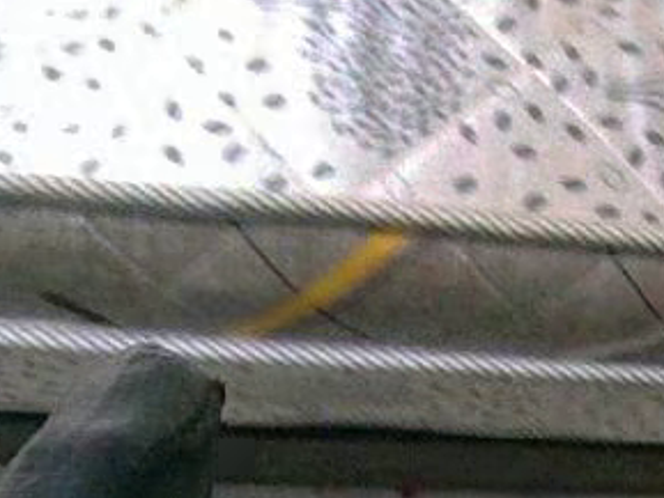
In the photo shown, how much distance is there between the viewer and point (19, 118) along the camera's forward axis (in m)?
0.356

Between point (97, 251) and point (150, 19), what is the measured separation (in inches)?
3.62

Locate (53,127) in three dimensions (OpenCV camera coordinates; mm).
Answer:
(-101, -43, 357)

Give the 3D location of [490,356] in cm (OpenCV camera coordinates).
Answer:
(7.3, 5.0, 42.2)

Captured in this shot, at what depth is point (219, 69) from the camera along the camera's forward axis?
0.374m

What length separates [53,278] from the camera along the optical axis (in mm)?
384

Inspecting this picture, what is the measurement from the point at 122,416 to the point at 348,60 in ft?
1.040

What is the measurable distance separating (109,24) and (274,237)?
10.2 cm

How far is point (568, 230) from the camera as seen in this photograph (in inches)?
14.63

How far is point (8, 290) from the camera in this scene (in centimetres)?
39.1

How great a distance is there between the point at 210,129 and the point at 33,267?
0.295ft

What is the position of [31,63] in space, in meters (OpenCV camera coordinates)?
(-0.111, -0.067, 0.365)

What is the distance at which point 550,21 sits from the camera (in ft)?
1.330

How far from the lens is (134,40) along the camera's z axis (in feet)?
1.228

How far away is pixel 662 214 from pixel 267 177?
0.162m

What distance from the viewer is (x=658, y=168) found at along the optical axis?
388mm

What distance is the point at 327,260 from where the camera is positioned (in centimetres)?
37.7

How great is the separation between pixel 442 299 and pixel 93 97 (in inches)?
6.19
